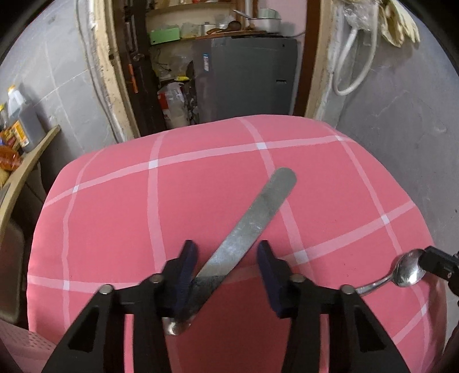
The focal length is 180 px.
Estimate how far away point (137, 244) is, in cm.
11.9
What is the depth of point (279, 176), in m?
0.146
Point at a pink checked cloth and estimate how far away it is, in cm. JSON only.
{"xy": [120, 211], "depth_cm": 13.1}
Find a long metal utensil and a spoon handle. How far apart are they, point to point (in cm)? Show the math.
Long metal utensil: at (266, 203), depth ~ 13.4 cm
Spoon handle: at (365, 289), depth ~ 9.2 cm
Difference in the image plane ~ 10.2 cm
Depth difference = 13.4 - 9.2 = 4.2 cm
Straight-line distance = sqrt(difference in the image plane**2 + depth difference**2) = sqrt(10.2**2 + 4.2**2) = 11.0 cm
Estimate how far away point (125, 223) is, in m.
0.126
